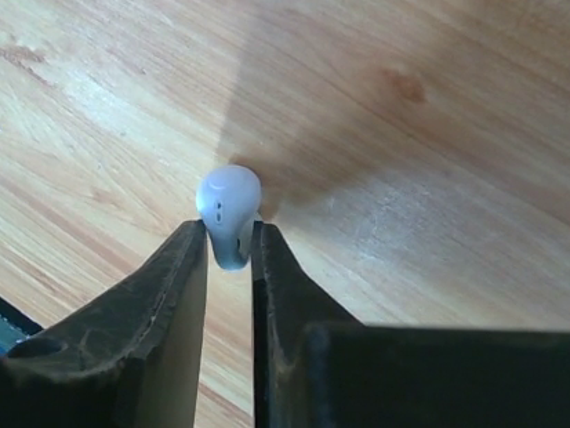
**Question:** Is it the case that the spot at pixel (x=456, y=127) is closer to the camera than the spot at pixel (x=239, y=147)? True or false?
**Answer:** true

**Question:** From this vantage point, how far off is the spot at pixel (x=511, y=278) (centimetres)? Just the number.
**Answer:** 13.5

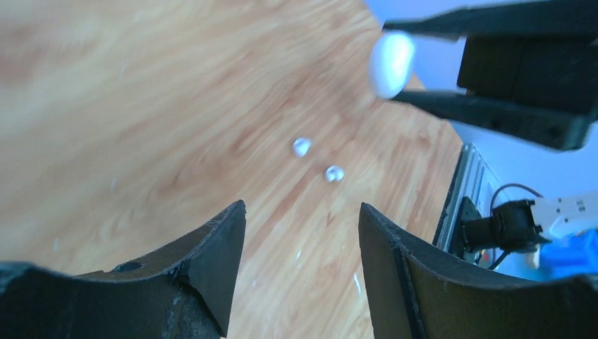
**Question:** Is it the case that the spot at pixel (x=534, y=149) is closer to the camera than the spot at pixel (x=339, y=162)? True or false?
**Answer:** false

**Question:** From this vantage point, how far off is the spot at pixel (x=118, y=16) (centimetres)? Just the number.
**Answer:** 34.3

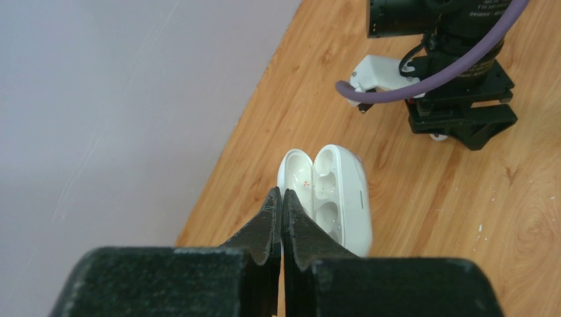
**Question:** Is it the case that the spot at pixel (x=529, y=39) is closer to the camera than the spot at pixel (x=421, y=88)? True or false?
**Answer:** false

**Question:** From this vantage point, how far off is the spot at pixel (x=51, y=24) (centimetres)? Just the number.
**Answer:** 38.1

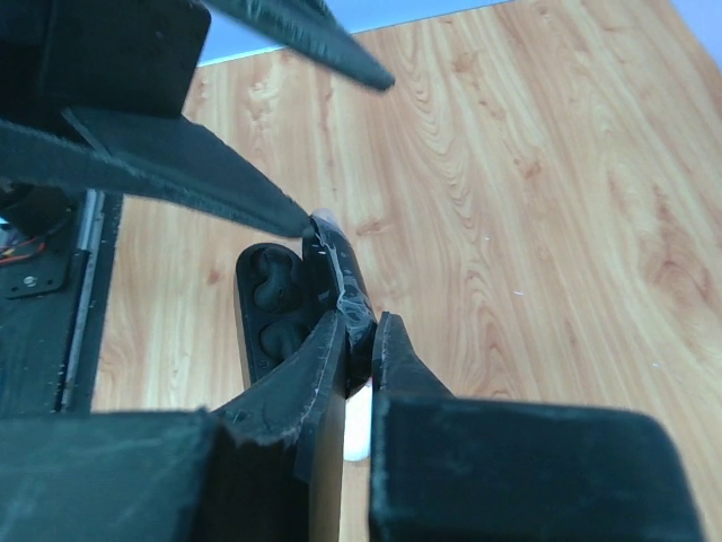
**Question:** Is it the case that the spot at pixel (x=579, y=183) is closer to the camera than the spot at pixel (x=398, y=99)? True or false?
**Answer:** true

**Question:** From this vantage point, how far off is the spot at pixel (x=11, y=194) (centimetres)? Just the number.
**Answer:** 50.7

